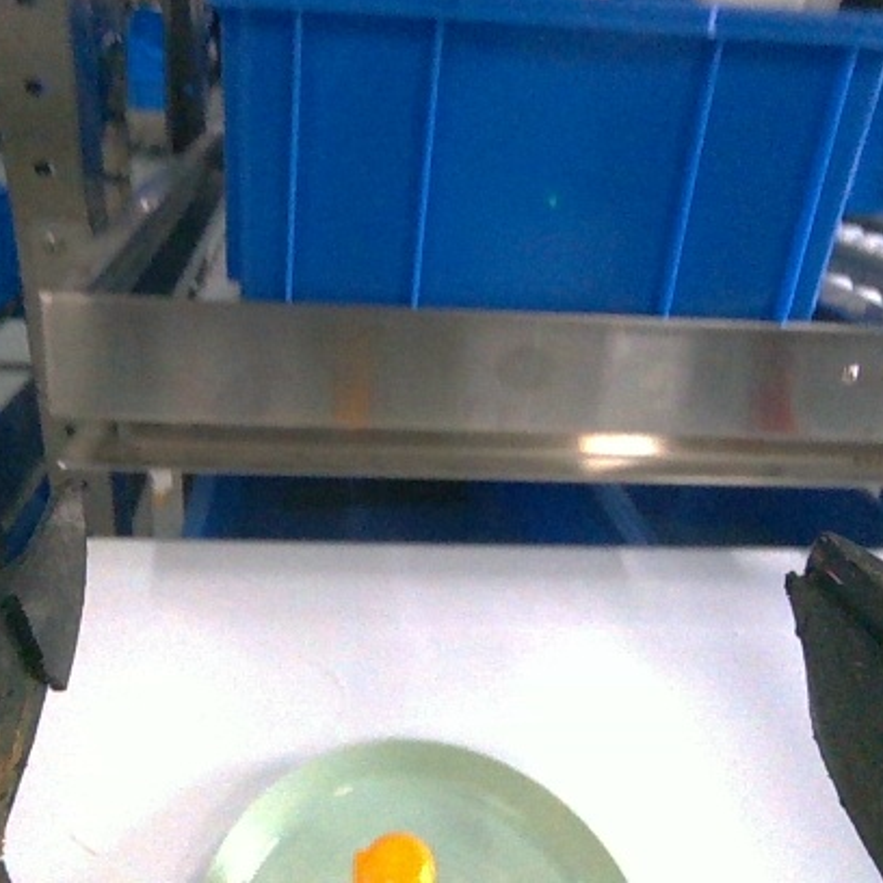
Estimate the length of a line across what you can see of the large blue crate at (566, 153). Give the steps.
Physical size: about 31.9 cm
Edges: (229, 136), (853, 168)
Apparent size = sqrt((853 - 229)^2 + (168 - 136)^2) = 625 px
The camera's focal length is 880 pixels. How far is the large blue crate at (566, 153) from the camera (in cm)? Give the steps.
Distance from the camera = focal length * physical size / apparent size = 880 * 31.9 / 625 = 44.9 cm
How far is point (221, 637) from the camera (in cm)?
47.8
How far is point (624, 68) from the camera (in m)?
0.42
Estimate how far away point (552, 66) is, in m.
0.42
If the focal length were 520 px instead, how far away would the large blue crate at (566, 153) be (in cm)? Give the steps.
Distance from the camera = focal length * physical size / apparent size = 520 * 31.9 / 625 = 26.5 cm
